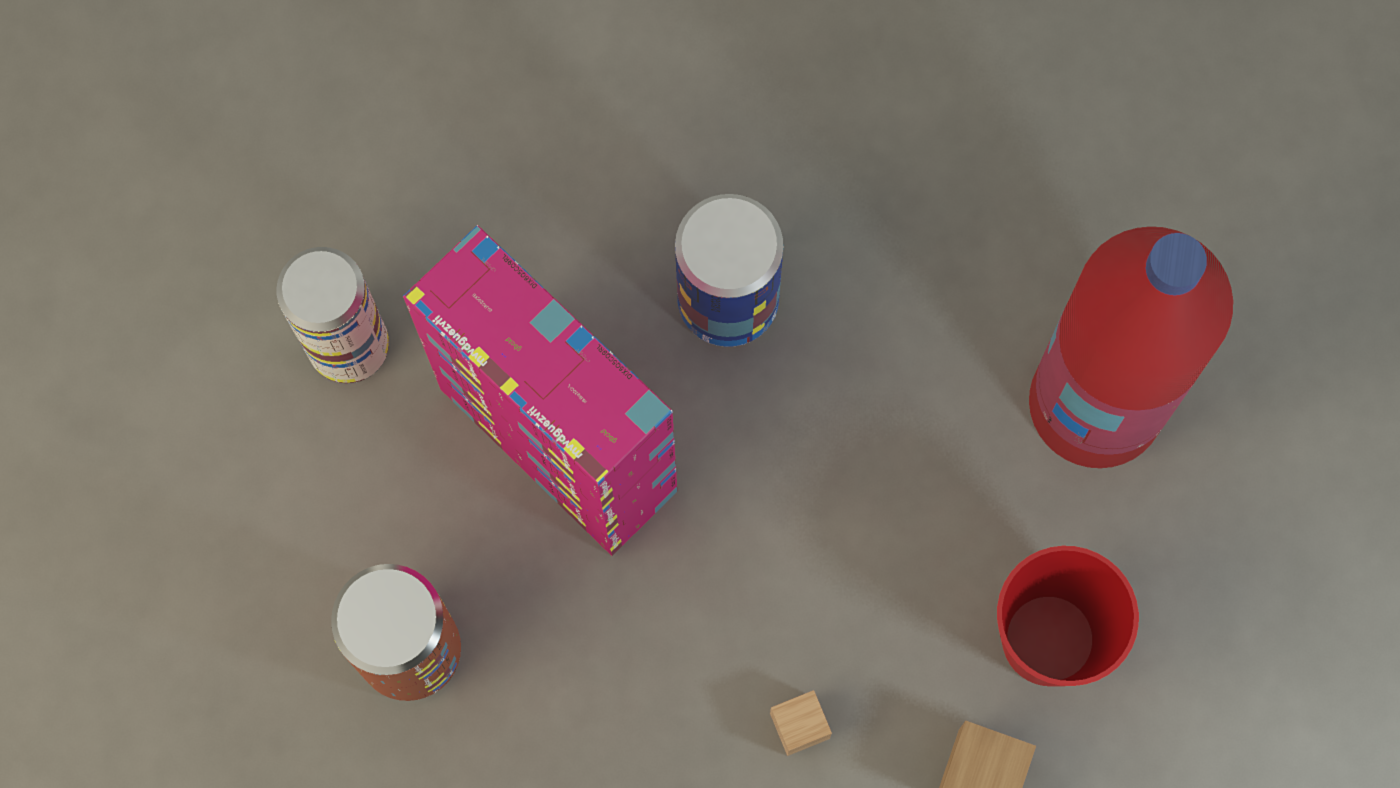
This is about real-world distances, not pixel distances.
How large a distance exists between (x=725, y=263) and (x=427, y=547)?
0.272 m

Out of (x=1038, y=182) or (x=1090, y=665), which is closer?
(x=1090, y=665)

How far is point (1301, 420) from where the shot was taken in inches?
67.55

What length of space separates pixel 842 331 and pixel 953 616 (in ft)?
0.653

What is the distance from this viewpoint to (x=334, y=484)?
1.709 metres

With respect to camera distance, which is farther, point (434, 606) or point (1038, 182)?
point (1038, 182)

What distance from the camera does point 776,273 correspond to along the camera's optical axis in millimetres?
1625

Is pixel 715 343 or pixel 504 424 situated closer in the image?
pixel 504 424

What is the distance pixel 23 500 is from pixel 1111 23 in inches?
30.72

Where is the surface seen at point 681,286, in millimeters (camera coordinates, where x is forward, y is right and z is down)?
(1656, -12, -67)

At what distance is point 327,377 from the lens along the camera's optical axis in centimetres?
171.7

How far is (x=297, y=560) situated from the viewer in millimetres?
1697

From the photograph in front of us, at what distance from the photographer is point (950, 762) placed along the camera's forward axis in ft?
5.337

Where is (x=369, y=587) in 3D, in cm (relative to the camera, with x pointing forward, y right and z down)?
(156.8, -19.5, 11.4)

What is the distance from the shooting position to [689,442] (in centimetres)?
171.4

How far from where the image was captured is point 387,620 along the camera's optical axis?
156.3 centimetres

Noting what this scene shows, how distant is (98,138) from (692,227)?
1.397ft

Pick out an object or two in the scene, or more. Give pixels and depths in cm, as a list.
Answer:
- block [800, 723]: 164.1 cm
- cup [1066, 617]: 168.1 cm
